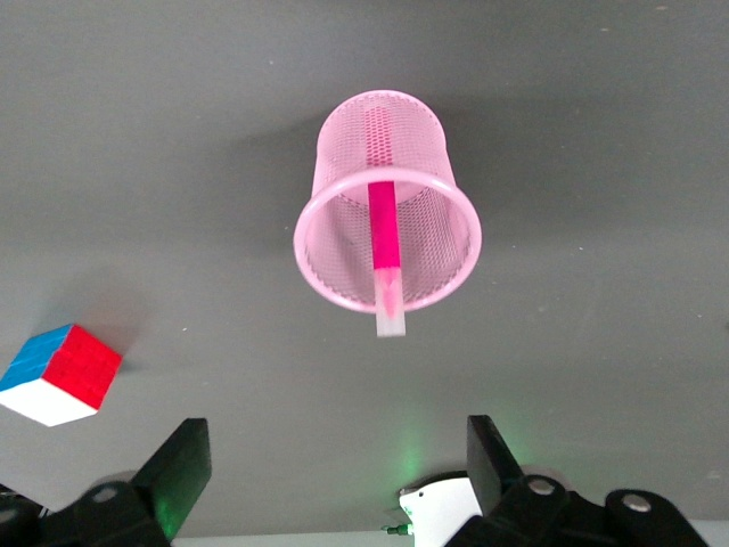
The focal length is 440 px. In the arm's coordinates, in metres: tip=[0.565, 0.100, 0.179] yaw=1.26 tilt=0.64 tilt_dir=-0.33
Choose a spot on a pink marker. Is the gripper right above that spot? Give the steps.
Pink marker: pixel (381, 193)
Where the gripper would land: (354, 194)
Offset right in the picture ≈ 0.016 m
Offset up in the picture ≈ 0.035 m
Picture right, in the arm's axes = (cos(yaw), sin(yaw)) = (cos(1.26), sin(1.26)) = (0.306, 0.952)
Picture up, in the arm's axes = (-sin(yaw), cos(yaw)) = (-0.952, 0.306)
Move = offset right · picture right + offset up · picture up = 0.016 · (0.306, 0.952) + 0.035 · (-0.952, 0.306) = (-0.028, 0.026) m
Target = tip + move = (0.565, 0.100) + (-0.028, 0.026) = (0.537, 0.126) m
Length of the move = √((-0.028)² + 0.026²) = 0.038 m
Lined up (within 0.02 m)? 0.038 ≥ 0.02, so no
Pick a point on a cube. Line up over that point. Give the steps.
Cube: pixel (57, 382)
Where the gripper would land: (354, 194)
Offset right in the picture ≈ -0.252 m
Offset up in the picture ≈ -0.149 m
Picture right, in the arm's axes = (cos(yaw), sin(yaw)) = (cos(1.26), sin(1.26)) = (0.306, 0.952)
Picture up, in the arm's axes = (-sin(yaw), cos(yaw)) = (-0.952, 0.306)
Move = offset right · picture right + offset up · picture up = -0.252 · (0.306, 0.952) + (-0.149) · (-0.952, 0.306) = (0.065, -0.285) m
Target = tip + move = (0.565, 0.100) + (0.065, -0.285) = (0.630, -0.185) m
Length of the move = √(0.065² + (-0.285)²) = 0.292 m
Lined up before the move (within 0.02 m)? 0.292 ≥ 0.02, so no
